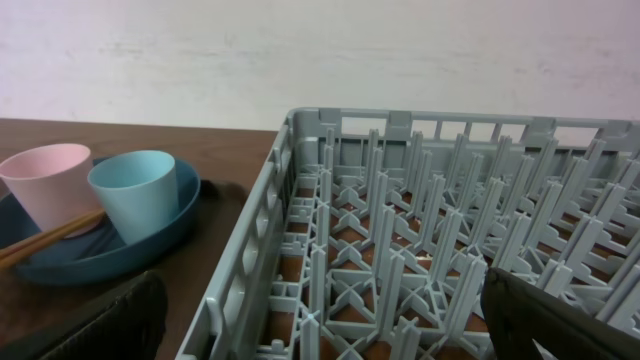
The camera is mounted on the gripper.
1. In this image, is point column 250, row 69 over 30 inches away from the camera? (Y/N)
N
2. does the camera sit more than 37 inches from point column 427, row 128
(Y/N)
N
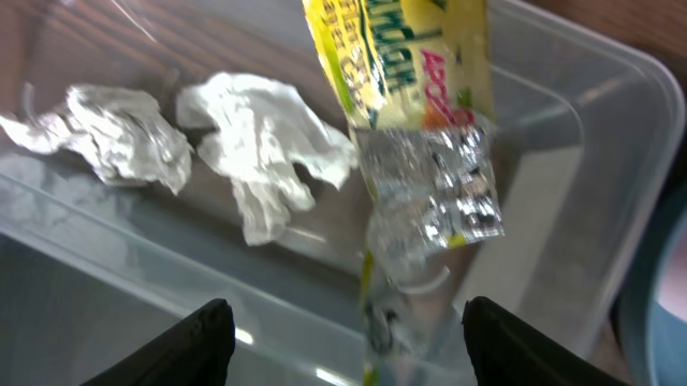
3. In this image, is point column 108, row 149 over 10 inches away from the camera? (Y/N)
N
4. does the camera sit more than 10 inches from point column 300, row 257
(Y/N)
N
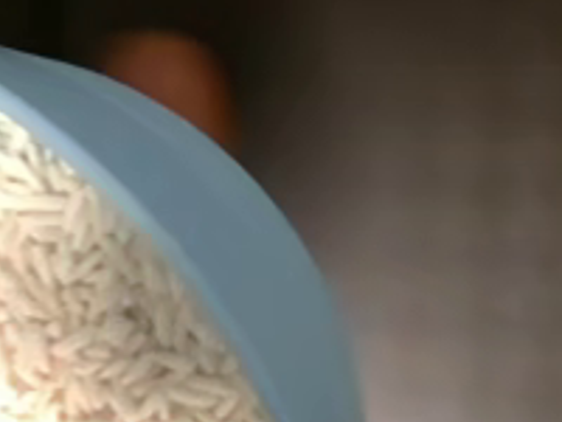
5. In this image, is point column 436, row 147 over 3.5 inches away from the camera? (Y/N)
Y
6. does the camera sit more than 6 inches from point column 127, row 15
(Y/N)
Y
